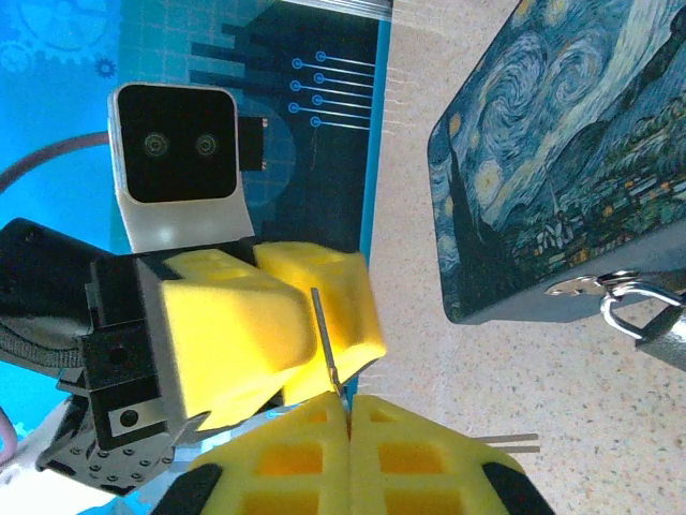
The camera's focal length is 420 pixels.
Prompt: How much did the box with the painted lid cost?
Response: I can't tell from the photo.

Prompt: Distance from camera: which is greater, the point at (643, 311) or the dark box at (557, 150)?
Response: The point at (643, 311)

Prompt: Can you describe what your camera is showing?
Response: My yellow gripper fingers and another arm's yellow-tipped gripper meet at a thin metal piece, above a speckled surface with a blue printed mat and a dark box decorated with a swirling starry-night painting.

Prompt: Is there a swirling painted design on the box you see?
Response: Yes, there is.

